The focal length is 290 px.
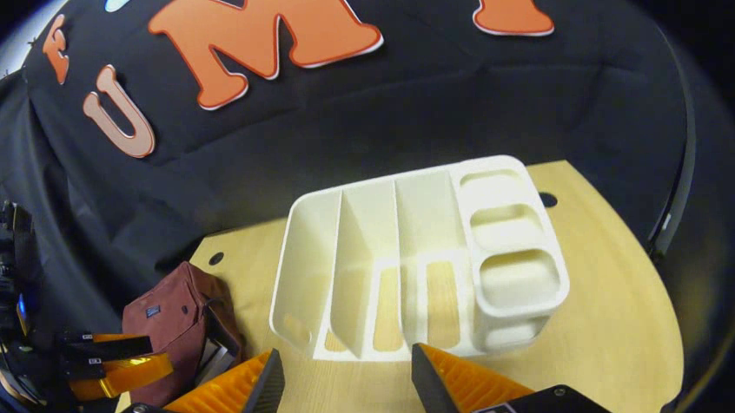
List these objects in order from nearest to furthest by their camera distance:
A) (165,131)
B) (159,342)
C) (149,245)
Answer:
1. (159,342)
2. (165,131)
3. (149,245)

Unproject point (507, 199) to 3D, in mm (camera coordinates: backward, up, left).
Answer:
(-305, 14, -167)

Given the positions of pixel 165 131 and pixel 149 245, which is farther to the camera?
pixel 149 245

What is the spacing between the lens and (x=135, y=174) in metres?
0.587

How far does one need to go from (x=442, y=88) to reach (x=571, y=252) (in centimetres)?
36.2

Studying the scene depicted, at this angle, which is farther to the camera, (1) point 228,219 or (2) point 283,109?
(1) point 228,219

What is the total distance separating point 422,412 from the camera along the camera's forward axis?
24.2cm

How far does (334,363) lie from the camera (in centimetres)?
34.4

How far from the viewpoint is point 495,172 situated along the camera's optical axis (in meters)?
0.336

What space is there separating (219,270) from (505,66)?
2.639ft

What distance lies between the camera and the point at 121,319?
0.535 meters

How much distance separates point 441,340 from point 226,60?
1.904ft

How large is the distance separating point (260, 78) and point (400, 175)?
29.2cm

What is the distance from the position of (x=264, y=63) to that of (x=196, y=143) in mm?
260

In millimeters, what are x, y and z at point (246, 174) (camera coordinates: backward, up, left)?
(-579, 85, 265)

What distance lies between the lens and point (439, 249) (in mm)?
455

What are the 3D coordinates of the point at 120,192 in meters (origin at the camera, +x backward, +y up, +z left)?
(-0.651, 0.085, 0.794)

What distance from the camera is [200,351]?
1.046 ft

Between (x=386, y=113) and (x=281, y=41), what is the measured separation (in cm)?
22.3

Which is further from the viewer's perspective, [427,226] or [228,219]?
[228,219]

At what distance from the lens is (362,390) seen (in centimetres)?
29.3

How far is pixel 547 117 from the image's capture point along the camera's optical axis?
0.440 meters

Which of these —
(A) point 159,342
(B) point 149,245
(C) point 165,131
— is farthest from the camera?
(B) point 149,245
